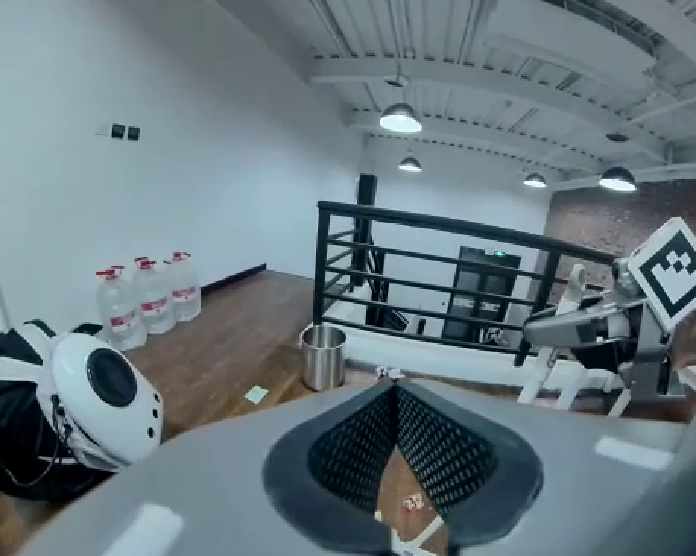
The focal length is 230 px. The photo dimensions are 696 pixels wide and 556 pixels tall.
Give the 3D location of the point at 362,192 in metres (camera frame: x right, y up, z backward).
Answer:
(0.135, 0.894, -2.290)

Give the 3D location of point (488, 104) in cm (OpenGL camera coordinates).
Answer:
(216.1, 283.9, -267.6)

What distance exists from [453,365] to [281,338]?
1213mm

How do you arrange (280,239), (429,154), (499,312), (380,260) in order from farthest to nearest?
(499,312) > (429,154) > (380,260) > (280,239)

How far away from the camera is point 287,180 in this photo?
122.28 inches

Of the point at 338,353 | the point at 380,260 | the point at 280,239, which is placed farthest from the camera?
the point at 380,260

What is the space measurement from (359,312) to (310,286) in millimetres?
685

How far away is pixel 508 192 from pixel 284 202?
5.770m

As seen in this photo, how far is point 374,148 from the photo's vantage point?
19.275 ft

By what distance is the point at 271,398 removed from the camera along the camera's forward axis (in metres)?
1.127

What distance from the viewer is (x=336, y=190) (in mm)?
4886

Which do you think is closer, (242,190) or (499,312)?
(242,190)

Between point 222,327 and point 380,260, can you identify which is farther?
point 380,260

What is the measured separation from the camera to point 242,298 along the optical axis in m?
2.220

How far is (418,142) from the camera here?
547.8cm

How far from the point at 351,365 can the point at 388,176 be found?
18.943 ft

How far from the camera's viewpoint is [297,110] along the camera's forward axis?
8.996ft

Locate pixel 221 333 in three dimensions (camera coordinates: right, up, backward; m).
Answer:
(-0.948, -0.410, -1.624)

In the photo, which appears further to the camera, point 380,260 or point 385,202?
point 385,202

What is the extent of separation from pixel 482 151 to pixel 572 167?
2559 mm

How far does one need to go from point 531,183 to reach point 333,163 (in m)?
4.369

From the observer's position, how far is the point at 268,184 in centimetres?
275.2

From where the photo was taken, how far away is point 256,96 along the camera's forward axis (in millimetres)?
2024
